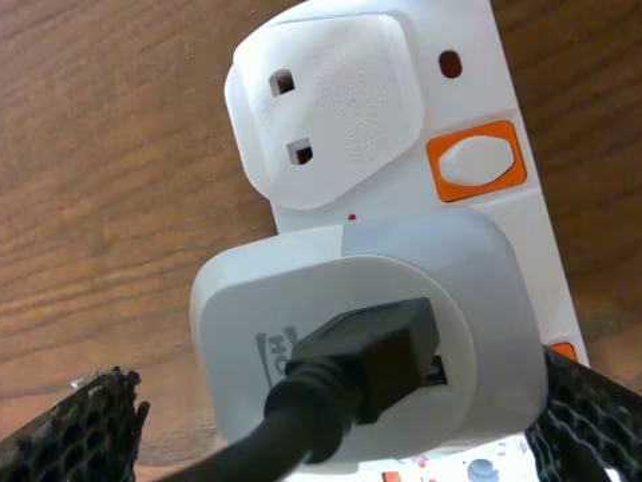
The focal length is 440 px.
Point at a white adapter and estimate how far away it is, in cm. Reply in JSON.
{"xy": [371, 93], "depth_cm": 10.0}
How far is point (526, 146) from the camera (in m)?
0.101
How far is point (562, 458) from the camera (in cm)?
7.6
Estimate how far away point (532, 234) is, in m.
0.101
